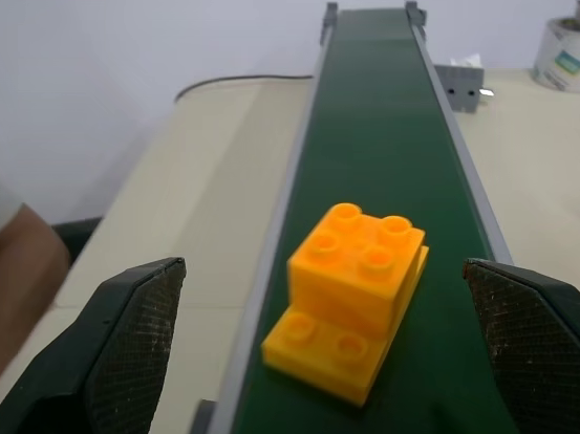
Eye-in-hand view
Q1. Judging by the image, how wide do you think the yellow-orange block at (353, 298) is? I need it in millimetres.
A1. Around 31 millimeters across.

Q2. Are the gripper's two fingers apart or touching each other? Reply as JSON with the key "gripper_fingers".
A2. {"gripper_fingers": "apart"}

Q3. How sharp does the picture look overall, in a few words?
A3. Slightly soft and blurry

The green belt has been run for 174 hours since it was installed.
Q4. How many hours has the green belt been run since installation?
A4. The green belt has been run for 174 hours.

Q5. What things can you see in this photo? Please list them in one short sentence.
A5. I can see an orange toy brick shape on a green belt, two black gripper fingers, a pale table, a dark cable, a small grey box, a partly visible whitish container and part of a person's arm or leg.

